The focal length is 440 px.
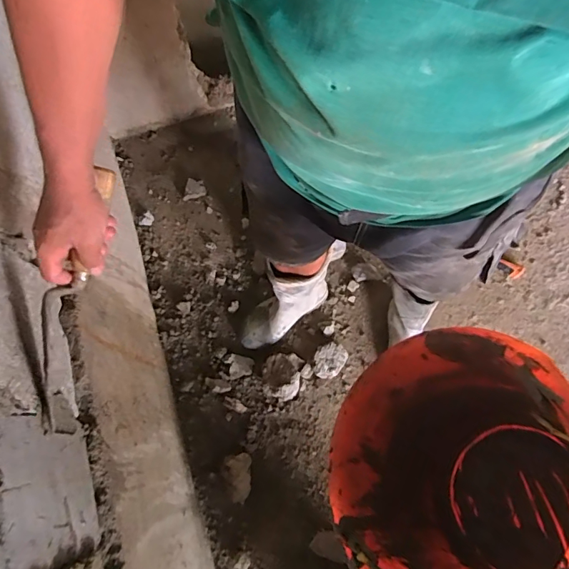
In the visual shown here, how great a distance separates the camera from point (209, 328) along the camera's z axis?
3.966ft

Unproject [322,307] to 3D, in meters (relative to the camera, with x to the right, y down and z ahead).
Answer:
(0.108, 0.065, 1.234)

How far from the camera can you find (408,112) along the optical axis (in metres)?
0.250

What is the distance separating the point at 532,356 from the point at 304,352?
79.2 cm

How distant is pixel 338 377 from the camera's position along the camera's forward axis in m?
1.173

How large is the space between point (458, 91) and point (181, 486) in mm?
965

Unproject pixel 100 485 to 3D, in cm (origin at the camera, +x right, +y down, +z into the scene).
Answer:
(-25.8, 28.2, 61.4)

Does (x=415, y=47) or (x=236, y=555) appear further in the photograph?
(x=236, y=555)

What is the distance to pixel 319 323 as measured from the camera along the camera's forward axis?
3.986ft

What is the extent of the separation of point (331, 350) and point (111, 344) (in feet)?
1.869

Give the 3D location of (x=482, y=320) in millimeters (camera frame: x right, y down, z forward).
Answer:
(554, 101, 1223)

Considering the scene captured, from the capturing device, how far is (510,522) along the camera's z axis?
54.0 cm

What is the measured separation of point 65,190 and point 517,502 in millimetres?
637

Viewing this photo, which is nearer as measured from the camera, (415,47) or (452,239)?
(415,47)

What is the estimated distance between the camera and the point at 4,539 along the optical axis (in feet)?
1.351

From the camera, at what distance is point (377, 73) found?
0.764 ft

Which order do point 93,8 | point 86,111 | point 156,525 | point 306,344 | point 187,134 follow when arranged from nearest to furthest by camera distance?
point 93,8 → point 86,111 → point 156,525 → point 306,344 → point 187,134

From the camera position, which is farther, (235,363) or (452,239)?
(235,363)

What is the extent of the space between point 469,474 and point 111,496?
1.646 ft

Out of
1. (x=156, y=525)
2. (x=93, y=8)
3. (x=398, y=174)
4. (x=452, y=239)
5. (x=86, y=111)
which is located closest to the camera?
(x=398, y=174)

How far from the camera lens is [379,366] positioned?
1.817 feet

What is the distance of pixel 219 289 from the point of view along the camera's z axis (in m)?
1.257

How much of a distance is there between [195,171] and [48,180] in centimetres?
97.2
